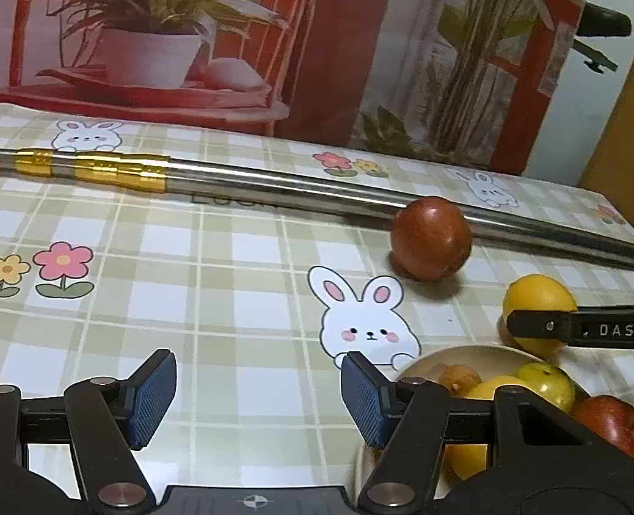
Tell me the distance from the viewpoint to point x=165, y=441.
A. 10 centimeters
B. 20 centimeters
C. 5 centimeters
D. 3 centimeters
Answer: B.
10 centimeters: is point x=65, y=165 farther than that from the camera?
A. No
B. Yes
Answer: B.
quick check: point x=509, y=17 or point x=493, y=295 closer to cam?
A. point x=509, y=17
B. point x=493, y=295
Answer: B.
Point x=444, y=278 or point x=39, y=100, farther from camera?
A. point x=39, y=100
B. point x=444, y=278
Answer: A.
